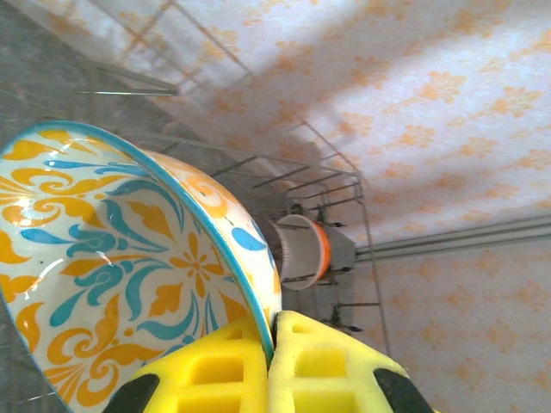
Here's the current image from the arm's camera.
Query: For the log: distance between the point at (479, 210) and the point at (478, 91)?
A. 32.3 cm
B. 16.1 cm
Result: A. 32.3 cm
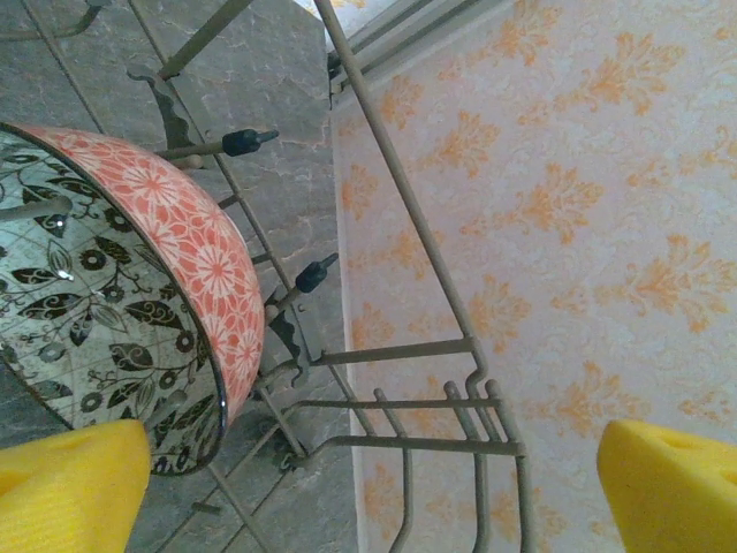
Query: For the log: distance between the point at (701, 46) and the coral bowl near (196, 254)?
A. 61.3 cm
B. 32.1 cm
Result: B. 32.1 cm
